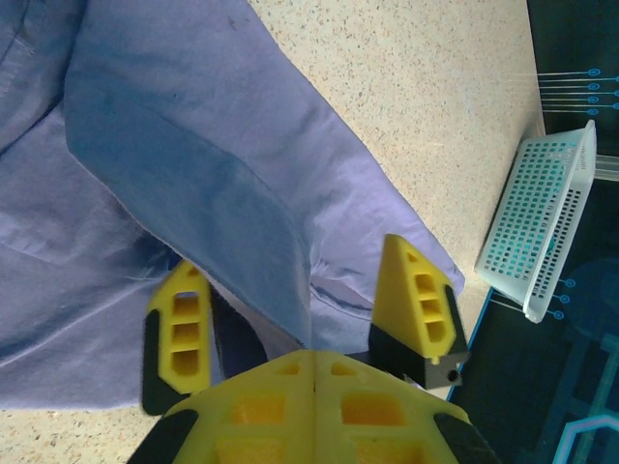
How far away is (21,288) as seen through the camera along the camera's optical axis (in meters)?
0.18

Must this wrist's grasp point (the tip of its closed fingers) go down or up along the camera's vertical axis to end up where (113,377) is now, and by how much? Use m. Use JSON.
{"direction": "down", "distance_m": 0.056}

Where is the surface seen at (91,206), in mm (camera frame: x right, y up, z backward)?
(-113, 13, -194)

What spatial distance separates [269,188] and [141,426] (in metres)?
0.19

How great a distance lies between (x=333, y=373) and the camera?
7.8 centimetres

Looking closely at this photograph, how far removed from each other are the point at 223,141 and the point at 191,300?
11.4cm

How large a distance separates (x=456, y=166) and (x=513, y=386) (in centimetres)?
53.5

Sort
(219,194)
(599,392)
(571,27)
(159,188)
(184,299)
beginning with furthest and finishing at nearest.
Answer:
(599,392) > (571,27) > (219,194) > (159,188) > (184,299)

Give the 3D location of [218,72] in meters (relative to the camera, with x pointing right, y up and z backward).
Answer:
(-0.056, 0.098, -0.230)

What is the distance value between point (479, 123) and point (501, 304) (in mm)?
481

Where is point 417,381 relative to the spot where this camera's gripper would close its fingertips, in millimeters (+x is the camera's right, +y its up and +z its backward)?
(51, -39, -90)

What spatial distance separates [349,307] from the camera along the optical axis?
1.311ft

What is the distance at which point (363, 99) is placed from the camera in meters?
0.34

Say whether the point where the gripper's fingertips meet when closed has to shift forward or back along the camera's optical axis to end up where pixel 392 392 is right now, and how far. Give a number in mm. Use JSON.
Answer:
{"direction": "back", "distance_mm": 23}

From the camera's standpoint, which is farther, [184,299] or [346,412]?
[184,299]

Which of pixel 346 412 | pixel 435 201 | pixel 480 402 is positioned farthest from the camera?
pixel 480 402

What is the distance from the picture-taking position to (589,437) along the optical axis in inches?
27.02

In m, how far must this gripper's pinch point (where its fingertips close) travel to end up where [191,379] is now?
0.08

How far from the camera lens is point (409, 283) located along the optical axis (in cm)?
18.7

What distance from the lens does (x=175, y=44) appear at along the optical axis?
0.681 feet

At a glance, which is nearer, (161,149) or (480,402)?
(161,149)

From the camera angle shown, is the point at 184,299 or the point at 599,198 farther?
the point at 599,198

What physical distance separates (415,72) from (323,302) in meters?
0.26

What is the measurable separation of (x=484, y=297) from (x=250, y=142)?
70.7 cm

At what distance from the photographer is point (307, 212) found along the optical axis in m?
0.31

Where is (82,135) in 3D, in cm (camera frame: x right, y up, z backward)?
(-10.7, 4.5, -17.5)

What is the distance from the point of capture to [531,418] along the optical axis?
0.74m
